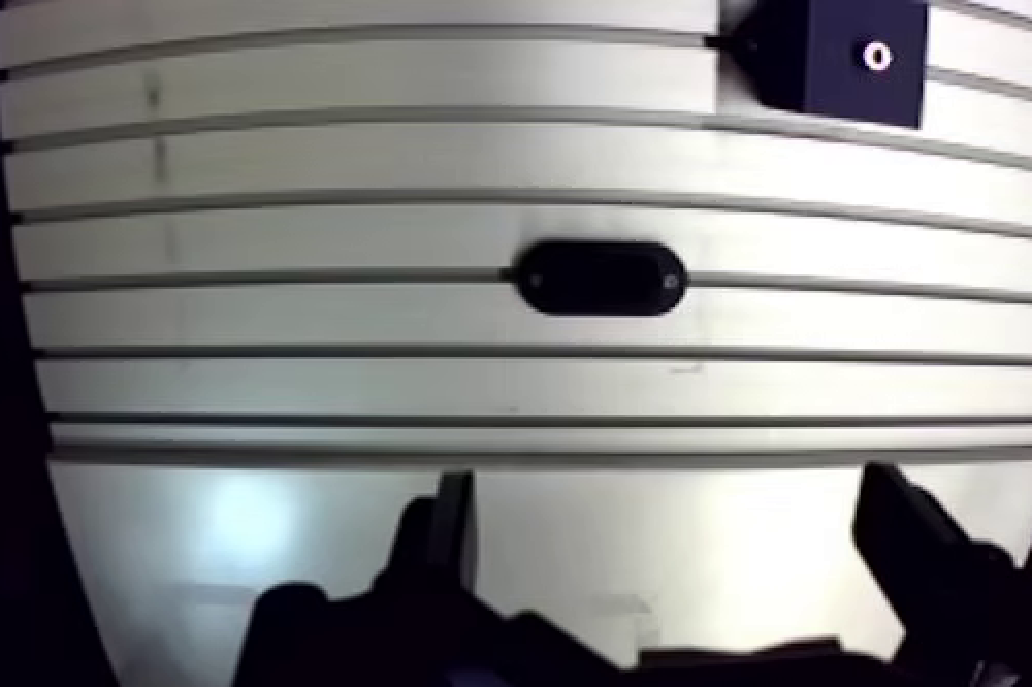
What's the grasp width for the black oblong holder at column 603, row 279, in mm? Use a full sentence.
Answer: To grasp the black oblong holder at column 603, row 279, the gripper must open about 45mm.
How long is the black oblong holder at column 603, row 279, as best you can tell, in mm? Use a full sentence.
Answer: Measured end to end, the black oblong holder at column 603, row 279 is approximately 112mm.
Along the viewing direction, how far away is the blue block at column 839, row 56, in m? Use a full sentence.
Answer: The depth of the blue block at column 839, row 56 is 0.369m.
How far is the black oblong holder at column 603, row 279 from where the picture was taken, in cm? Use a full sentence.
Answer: The distance from the camera to the black oblong holder at column 603, row 279 is 47.3cm.
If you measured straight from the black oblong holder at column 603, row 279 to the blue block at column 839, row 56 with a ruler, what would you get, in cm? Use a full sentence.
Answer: The estimated distance from the blue block at column 839, row 56 to the black oblong holder at column 603, row 279 is 19.2cm.
